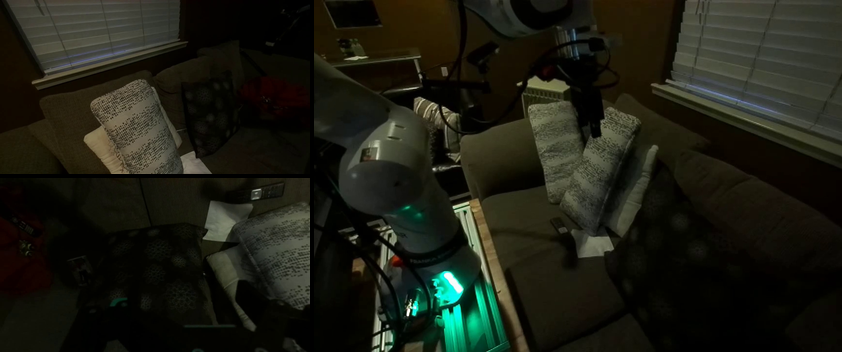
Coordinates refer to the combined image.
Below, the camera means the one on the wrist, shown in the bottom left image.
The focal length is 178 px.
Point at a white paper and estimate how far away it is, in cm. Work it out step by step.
Position in the image: (222, 221)
Opposite edges: (226, 241), (230, 204)
Apparent size = √((230 − 226)² + (241 − 204)²) = 37 px
Actual size ≈ 15.1 cm
Depth = focal length × actual size ÷ apparent size = 178 × 15.1 ÷ 37 = 72.6 cm
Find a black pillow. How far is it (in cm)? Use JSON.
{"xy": [157, 269], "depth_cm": 56.7}
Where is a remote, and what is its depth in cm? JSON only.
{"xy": [268, 191], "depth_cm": 63.7}
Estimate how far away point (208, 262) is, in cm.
77.9
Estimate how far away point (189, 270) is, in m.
0.569
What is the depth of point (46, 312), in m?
0.907
